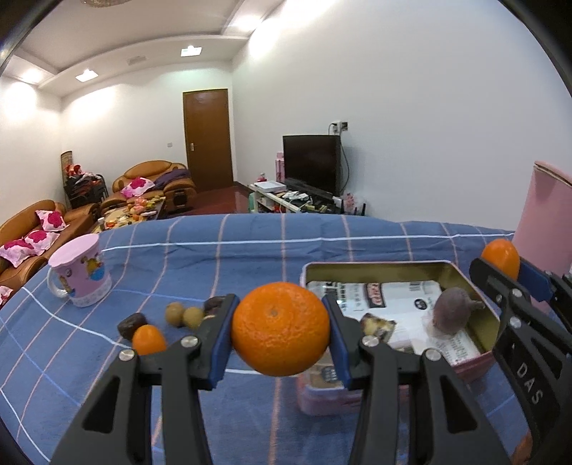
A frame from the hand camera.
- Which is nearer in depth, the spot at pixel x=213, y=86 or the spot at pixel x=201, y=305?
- The spot at pixel x=201, y=305.
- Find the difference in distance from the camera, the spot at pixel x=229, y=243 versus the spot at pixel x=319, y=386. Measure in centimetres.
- 15.1 centimetres.
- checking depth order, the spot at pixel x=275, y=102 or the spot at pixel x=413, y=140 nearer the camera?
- The spot at pixel x=413, y=140.
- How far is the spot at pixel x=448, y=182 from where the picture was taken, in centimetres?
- 85.0 centimetres.
